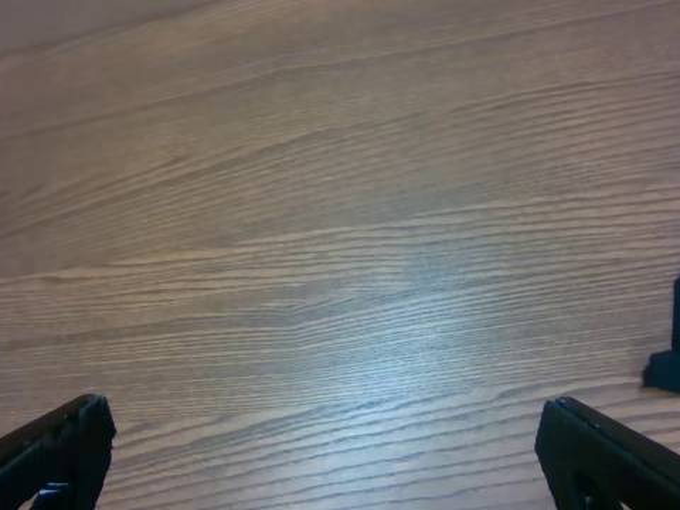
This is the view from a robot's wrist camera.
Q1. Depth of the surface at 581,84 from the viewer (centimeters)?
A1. Maybe 46.1 cm.

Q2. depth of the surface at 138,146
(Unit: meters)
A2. 0.532 m.

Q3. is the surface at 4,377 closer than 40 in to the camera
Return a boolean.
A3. true

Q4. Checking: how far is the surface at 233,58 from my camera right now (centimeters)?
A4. 56.4 cm or so.

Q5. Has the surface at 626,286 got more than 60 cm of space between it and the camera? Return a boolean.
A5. false

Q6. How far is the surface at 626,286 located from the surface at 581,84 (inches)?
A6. That's roughly 8.4 in.

